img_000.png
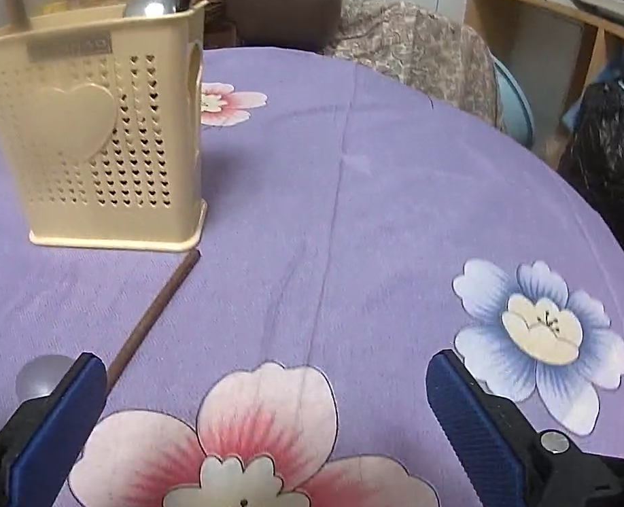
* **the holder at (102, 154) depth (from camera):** 8.6 in.
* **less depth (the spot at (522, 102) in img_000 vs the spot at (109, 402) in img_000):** The spot at (109, 402) in img_000.
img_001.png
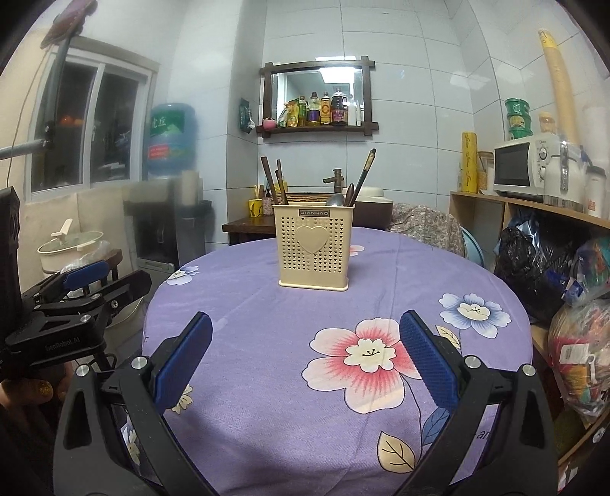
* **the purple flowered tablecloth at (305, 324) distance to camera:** 12.6 in.
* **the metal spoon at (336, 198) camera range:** 17.5 in.
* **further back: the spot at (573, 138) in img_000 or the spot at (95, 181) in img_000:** The spot at (573, 138) in img_000.
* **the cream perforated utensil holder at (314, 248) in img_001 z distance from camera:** 16.2 in.
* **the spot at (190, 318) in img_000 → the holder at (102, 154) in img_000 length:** 4.3 in.
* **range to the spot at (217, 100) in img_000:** 18.8 in.
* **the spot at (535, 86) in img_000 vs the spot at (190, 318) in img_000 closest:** The spot at (190, 318) in img_000.
